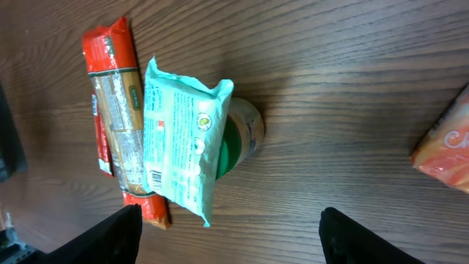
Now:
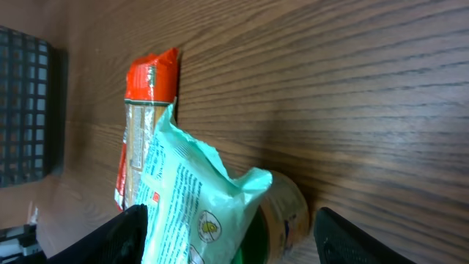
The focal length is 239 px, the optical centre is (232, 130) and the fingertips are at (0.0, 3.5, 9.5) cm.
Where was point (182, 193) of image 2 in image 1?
[181, 110]
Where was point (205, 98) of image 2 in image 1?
[164, 56]
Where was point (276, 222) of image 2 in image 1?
[241, 124]
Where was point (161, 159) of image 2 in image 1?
[158, 96]
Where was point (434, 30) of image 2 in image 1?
out of view
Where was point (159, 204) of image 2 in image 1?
[164, 127]
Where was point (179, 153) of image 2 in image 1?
[172, 86]
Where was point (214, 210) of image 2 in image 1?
[204, 110]
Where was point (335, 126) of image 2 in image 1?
[268, 54]
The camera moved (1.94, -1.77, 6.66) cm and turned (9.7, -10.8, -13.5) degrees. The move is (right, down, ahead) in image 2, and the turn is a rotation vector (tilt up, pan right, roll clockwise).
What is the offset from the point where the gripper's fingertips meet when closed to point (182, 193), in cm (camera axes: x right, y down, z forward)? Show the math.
In image 1: (181, 110)
Lens distortion: small
With the camera's turn undone = (181, 110) rotated by (-9.7, 10.8, 13.5) degrees = (228, 144)
Parallax in y = 144 − 193 = -49 px
Pixels from centre = 144 − 130 = 14 px
Depth = (focal length × move down − pixels from centre × move ahead) ÷ parallax = (239 × (-1.77) − 14 × 6.66) ÷ (-49) = (-423.03 − 93.24) ÷ (-49) = -516.27 ÷ (-49) = 10.5 cm
Right of the camera = (x − centre x) × depth ÷ focal length = (182 − 232) × 10.5 ÷ 239 = -2.2 cm
Down from the camera = (y − centre y) × depth ÷ focal length = (193 − 130) × 10.5 ÷ 239 = 2.8 cm
From the fingertips = (right, down, depth) − fingertips = (-2.2, 2.8, 10.5) − (0.0, 3.5, 9.5) = (-2.2, -0.7, 1.0) cm
Between the fingers? maybe
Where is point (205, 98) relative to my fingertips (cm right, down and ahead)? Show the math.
In image 1: (164, 56)
Lens distortion: small
With the camera's turn undone = (164, 56) rotated by (-9.7, 10.8, 13.5) degrees = (225, 92)
Parallax in x = 225 − 205 = 20 px
Pixels from centre = 225 − 232 = -7 px
Depth = (focal length × move right − pixels from centre × move ahead) ÷ parallax = (239 × 1.94 − (-7) × 6.66) ÷ 20 = (463.66 − (-46.62)) ÷ 20 = 510.28 ÷ 20 = 25.5 cm
Right of the camera = (x − centre x) × depth ÷ focal length = (205 − 232) × 25.5 ÷ 239 = -2.9 cm
Down from the camera = (y − centre y) × depth ÷ focal length = (98 − 130) × 25.5 ÷ 239 = -3.4 cm
From the fingertips = (right, down, depth) − fingertips = (-2.9, -3.4, 25.5) − (0.0, 3.5, 9.5) = (-2.9, -6.9, 16.0) cm
Between the fingers? no
